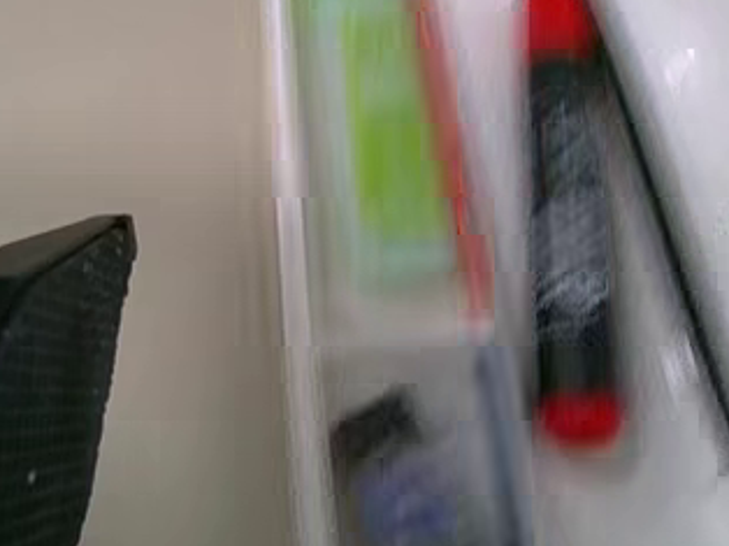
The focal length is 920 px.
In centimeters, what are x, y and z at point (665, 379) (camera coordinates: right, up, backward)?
(6.5, -2.3, -20.3)

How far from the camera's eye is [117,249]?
0.100 metres

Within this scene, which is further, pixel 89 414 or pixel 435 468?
pixel 435 468

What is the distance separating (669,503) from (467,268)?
63 mm

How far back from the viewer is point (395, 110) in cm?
21.9

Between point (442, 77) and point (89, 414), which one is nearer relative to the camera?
point (89, 414)

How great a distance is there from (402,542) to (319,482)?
0.78 inches

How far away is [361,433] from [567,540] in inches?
1.78

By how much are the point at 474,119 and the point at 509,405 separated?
7.7cm

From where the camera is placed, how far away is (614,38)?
240mm

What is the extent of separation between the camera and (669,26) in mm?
233

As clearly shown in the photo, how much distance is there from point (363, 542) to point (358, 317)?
0.048 metres

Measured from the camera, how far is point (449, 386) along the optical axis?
0.651ft

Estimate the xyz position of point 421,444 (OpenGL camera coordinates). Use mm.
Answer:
(11, -34, -192)

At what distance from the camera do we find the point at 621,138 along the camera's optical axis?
0.751 feet

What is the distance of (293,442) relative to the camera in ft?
0.628

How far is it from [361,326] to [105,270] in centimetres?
11.4

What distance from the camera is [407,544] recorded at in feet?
0.595

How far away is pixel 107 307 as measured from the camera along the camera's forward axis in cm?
9.6

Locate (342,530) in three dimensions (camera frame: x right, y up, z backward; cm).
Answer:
(-0.4, -4.9, -18.3)
